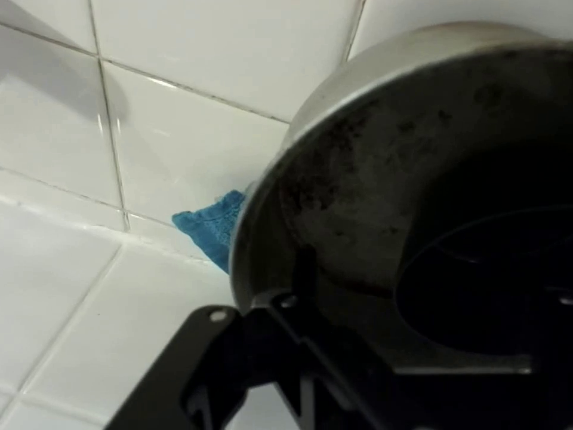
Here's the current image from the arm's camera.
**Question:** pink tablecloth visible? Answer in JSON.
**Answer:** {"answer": false}

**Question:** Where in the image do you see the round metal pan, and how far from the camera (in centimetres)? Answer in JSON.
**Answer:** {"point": [349, 174], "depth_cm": 19}

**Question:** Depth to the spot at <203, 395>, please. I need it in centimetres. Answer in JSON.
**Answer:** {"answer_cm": 9}

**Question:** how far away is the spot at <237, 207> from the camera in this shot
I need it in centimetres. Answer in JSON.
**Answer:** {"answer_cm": 23}

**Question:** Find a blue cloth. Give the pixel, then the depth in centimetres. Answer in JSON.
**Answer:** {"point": [212, 227], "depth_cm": 24}

